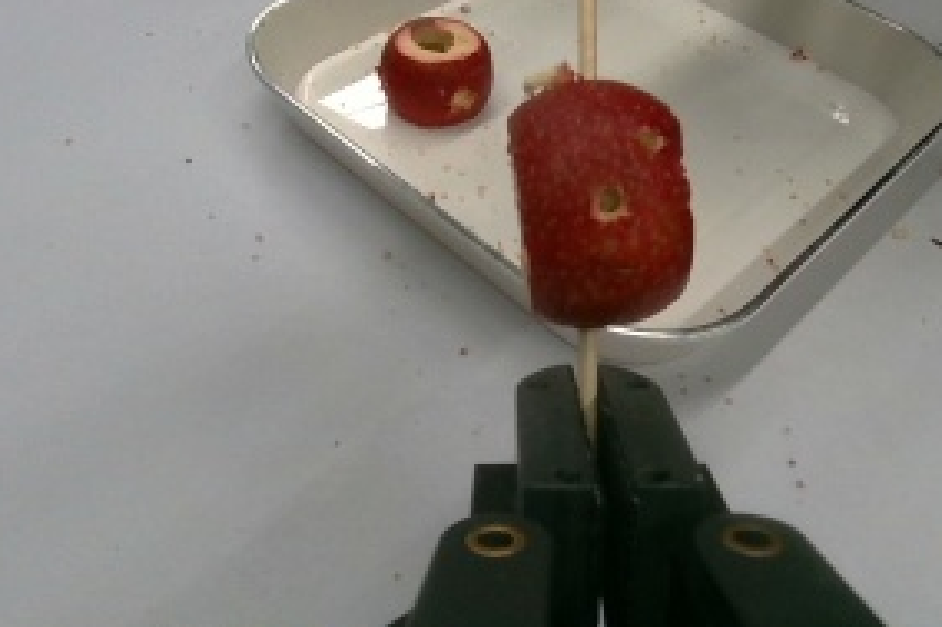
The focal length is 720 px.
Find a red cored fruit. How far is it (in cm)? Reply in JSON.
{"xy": [436, 58], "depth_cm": 17.7}
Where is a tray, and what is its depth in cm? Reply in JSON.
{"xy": [814, 94], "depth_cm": 21.0}
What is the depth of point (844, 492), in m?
0.14
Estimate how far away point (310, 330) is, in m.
0.16
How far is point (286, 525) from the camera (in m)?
0.13
